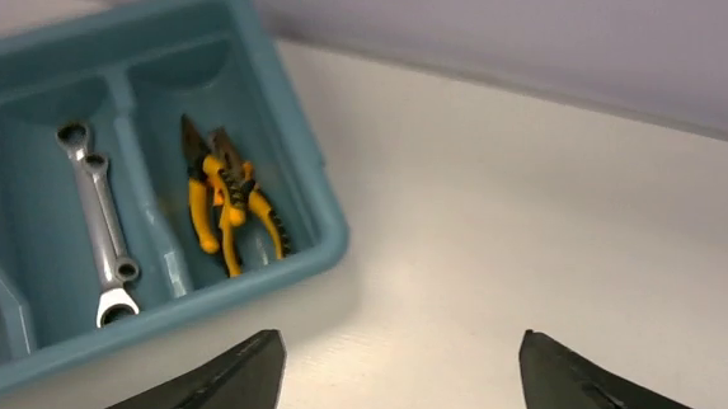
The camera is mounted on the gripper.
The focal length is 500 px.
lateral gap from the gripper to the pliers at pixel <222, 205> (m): left 0.160
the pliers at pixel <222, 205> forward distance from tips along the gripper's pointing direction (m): 0.257
